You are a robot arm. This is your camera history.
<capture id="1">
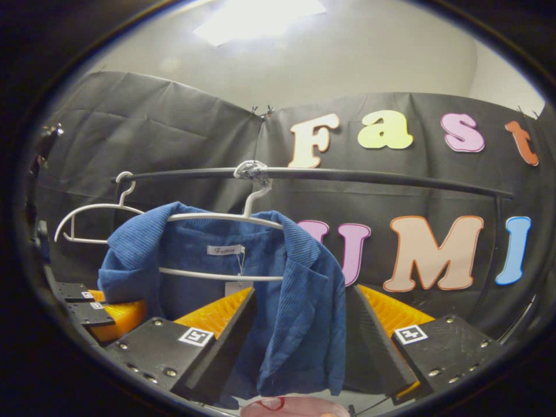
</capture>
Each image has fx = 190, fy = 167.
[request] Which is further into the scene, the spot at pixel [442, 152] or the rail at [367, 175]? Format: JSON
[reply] {"result": "spot at pixel [442, 152]"}
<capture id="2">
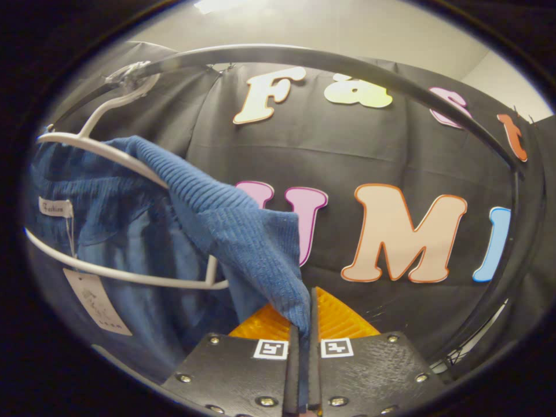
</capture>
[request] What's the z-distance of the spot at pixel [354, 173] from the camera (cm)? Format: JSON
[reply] {"result_cm": 44.6}
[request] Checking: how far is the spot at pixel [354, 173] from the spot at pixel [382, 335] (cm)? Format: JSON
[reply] {"result_cm": 45.3}
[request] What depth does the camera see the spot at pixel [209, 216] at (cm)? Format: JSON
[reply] {"result_cm": 10.1}
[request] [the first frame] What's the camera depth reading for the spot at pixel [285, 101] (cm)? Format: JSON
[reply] {"result_cm": 111.3}
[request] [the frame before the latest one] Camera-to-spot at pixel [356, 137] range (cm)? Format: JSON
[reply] {"result_cm": 68.6}
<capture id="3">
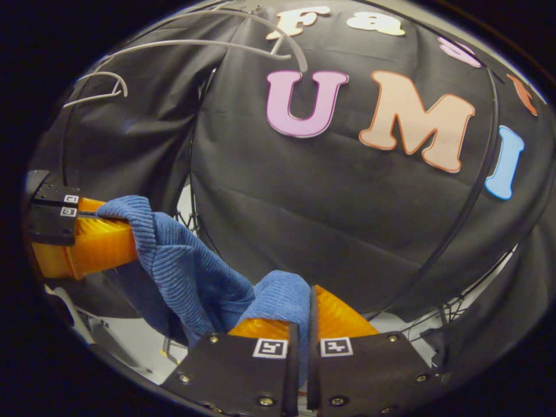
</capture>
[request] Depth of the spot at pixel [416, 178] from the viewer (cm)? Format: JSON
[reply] {"result_cm": 42.3}
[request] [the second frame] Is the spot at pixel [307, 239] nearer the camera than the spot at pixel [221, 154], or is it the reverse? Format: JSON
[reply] {"result": "spot at pixel [307, 239]"}
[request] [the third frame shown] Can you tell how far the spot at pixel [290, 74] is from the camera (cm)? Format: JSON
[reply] {"result_cm": 46.8}
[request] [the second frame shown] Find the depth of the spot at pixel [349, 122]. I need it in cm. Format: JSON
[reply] {"result_cm": 46.9}
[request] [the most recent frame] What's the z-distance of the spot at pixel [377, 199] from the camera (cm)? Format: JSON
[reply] {"result_cm": 50.4}
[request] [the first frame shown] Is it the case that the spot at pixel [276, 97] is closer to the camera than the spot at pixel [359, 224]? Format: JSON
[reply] {"result": false}
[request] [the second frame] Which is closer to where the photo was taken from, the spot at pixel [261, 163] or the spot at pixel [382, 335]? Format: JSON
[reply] {"result": "spot at pixel [382, 335]"}
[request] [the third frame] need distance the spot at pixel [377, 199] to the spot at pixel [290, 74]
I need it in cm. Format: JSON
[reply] {"result_cm": 55.8}
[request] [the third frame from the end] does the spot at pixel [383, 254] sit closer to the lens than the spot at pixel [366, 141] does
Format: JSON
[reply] {"result": true}
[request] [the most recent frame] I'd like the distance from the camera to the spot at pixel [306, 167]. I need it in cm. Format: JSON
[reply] {"result_cm": 57.3}
